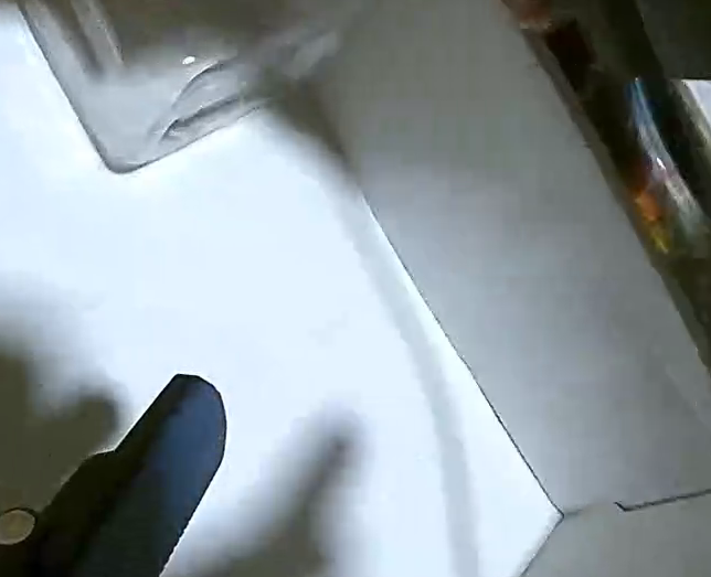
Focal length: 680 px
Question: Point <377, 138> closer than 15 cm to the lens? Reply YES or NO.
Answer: NO.

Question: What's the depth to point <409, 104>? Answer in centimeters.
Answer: About 23.1 cm.

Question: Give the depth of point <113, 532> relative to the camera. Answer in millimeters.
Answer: About 82 mm.

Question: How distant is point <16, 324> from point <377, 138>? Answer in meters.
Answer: About 0.143 m.

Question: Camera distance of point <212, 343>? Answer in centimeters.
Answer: About 19.9 cm.

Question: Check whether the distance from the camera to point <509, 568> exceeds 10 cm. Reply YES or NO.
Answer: YES.

